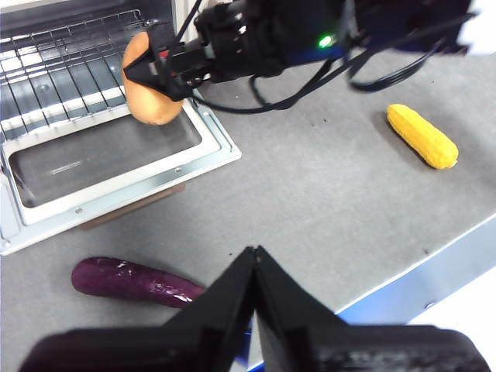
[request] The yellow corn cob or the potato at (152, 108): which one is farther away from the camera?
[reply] yellow corn cob
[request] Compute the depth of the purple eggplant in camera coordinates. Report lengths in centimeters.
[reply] 38.4
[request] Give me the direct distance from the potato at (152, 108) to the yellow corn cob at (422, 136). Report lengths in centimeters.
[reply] 40.5
